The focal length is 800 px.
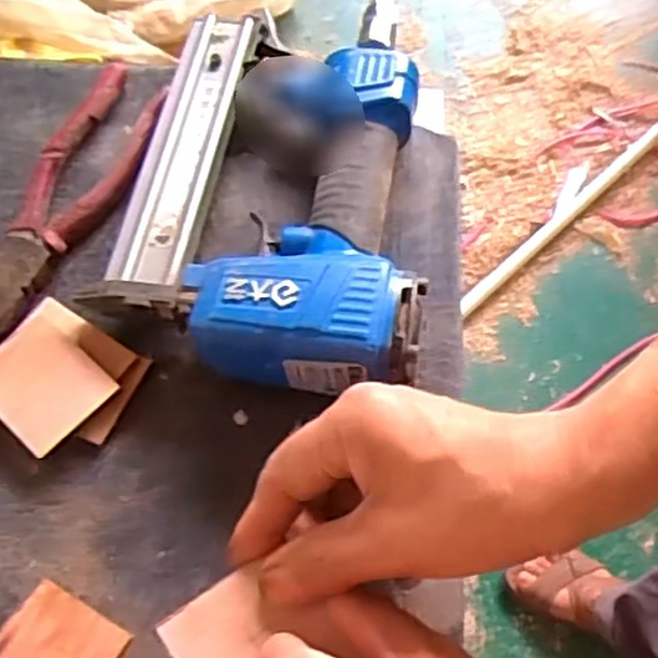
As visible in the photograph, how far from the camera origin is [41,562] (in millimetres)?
378

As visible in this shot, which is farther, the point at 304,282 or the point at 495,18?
the point at 495,18

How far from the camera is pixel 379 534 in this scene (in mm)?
279

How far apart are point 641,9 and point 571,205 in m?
0.56

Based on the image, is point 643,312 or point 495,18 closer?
point 643,312

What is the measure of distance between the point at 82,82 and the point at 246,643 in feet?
1.17

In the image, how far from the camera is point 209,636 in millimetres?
307

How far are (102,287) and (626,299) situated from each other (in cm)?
114.7

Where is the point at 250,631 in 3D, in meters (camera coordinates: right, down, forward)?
(-0.031, 0.118, 0.307)

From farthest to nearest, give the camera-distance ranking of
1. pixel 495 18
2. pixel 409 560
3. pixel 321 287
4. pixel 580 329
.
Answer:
pixel 495 18, pixel 580 329, pixel 321 287, pixel 409 560

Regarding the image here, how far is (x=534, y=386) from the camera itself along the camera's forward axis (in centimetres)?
128.4

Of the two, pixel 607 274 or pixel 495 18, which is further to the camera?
pixel 495 18

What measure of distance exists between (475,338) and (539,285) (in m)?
0.15

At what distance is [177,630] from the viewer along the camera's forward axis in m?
0.31

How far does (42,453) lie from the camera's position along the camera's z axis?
1.271 ft

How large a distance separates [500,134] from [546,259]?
28.1 centimetres

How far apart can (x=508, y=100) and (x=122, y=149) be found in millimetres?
1219

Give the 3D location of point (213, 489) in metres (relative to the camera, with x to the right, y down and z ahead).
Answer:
(-0.057, 0.079, 0.392)

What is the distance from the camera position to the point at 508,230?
4.637ft

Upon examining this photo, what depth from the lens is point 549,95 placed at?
61.46 inches

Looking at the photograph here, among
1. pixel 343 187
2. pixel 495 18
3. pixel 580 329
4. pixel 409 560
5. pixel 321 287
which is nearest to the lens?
pixel 409 560

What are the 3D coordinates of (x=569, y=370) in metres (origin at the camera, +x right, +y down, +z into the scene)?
(0.400, 0.068, 1.300)

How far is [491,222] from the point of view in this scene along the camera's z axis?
1.42 metres
